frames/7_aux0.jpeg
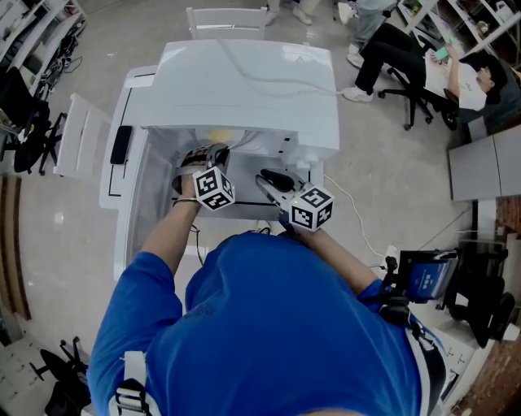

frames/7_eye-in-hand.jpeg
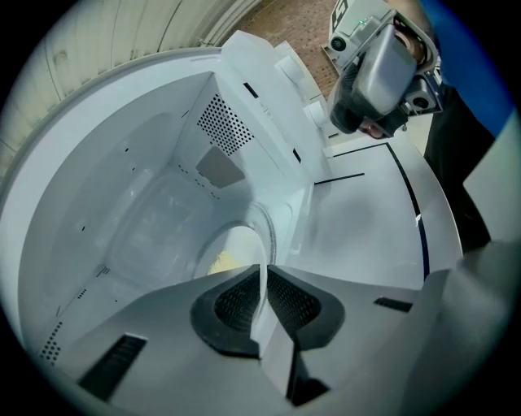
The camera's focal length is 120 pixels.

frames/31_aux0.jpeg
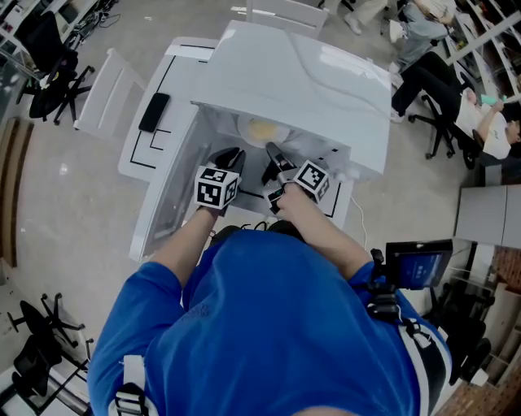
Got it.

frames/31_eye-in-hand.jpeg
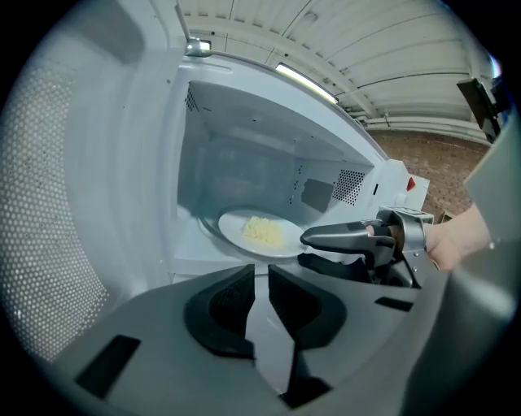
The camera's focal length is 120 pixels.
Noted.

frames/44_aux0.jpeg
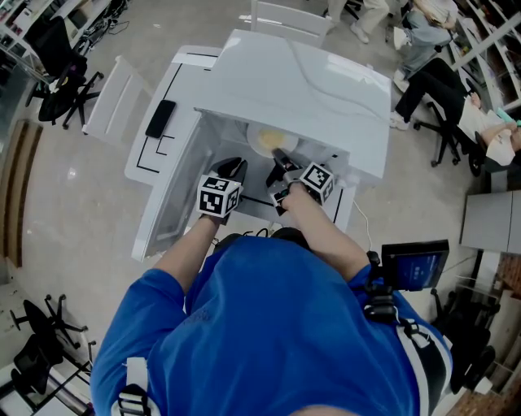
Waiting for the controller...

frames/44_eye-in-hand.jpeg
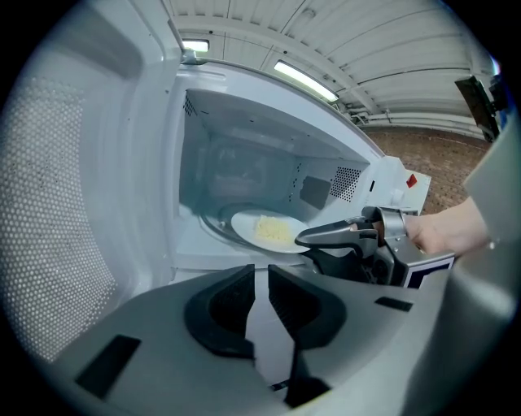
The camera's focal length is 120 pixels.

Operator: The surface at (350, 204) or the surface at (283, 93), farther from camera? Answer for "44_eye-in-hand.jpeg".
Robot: the surface at (350, 204)
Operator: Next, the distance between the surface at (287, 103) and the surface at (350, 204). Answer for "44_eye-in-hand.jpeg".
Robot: 20.6cm
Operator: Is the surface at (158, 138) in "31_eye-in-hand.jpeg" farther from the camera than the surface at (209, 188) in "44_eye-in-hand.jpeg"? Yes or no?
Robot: no
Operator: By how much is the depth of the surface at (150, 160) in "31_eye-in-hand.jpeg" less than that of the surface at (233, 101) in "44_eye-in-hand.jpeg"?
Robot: 2.8cm
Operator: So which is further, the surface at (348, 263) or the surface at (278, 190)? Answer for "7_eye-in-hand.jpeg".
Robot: the surface at (278, 190)
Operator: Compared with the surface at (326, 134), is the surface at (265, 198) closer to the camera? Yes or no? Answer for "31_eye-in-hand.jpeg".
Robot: no
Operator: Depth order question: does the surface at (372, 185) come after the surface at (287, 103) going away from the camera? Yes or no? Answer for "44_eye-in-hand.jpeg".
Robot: yes
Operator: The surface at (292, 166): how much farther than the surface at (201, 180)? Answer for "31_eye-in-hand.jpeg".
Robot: 8.7cm
